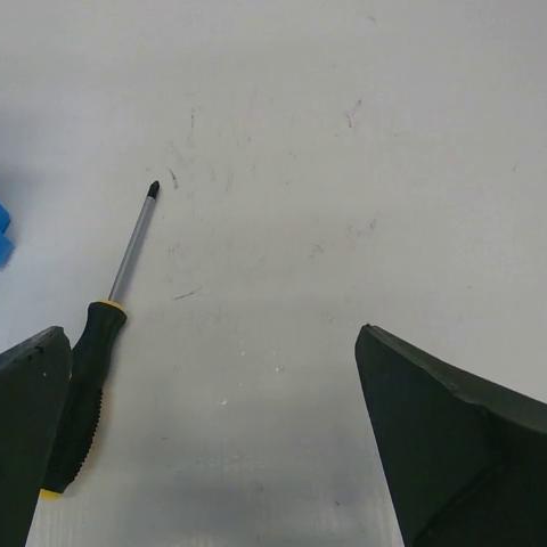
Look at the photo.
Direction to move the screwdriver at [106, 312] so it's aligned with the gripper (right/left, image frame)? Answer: right
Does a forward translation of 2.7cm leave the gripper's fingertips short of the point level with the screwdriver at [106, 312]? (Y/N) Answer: Y
